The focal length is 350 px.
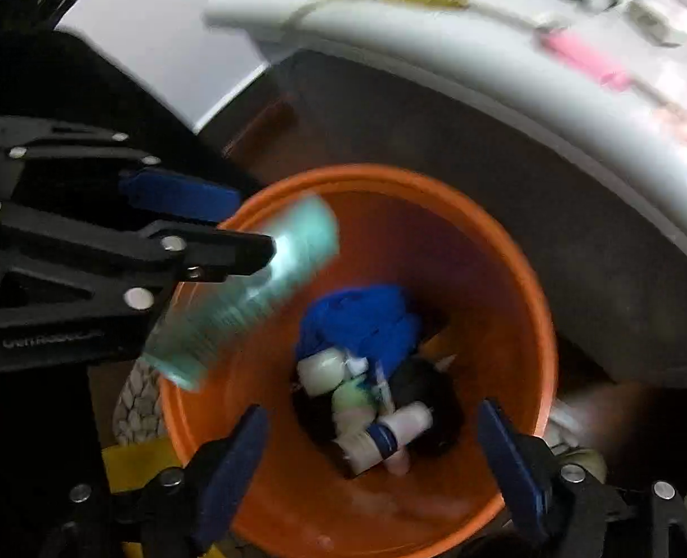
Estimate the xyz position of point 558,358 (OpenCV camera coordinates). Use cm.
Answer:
(27.9, 9.8, 37.8)

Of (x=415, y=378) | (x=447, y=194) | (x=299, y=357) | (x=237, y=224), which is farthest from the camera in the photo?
(x=299, y=357)

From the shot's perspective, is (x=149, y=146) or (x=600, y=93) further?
(x=149, y=146)

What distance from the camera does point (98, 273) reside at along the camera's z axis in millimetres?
72

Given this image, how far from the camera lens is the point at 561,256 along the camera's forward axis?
23.8cm

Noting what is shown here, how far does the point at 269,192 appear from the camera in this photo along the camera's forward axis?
225mm

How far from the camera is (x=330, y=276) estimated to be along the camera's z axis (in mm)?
347

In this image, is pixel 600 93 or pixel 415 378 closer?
pixel 600 93

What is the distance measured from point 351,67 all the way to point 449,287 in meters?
0.208

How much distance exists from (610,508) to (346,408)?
298mm

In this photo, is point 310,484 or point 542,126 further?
point 310,484

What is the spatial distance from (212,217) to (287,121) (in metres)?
0.583

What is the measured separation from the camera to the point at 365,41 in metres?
0.155

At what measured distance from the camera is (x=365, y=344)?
35.3 centimetres

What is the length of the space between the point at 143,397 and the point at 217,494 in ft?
1.942

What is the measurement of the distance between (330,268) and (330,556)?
0.251m

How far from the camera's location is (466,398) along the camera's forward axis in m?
0.298

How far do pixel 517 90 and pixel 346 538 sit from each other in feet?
0.829

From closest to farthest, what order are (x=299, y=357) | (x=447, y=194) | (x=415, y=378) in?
1. (x=447, y=194)
2. (x=415, y=378)
3. (x=299, y=357)

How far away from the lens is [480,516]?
12.8 cm

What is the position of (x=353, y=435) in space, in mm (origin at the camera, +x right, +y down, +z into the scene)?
(8, 146, 300)

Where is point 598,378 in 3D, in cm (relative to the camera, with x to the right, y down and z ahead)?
(34.0, 12.4, 35.4)

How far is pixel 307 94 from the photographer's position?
0.322 metres
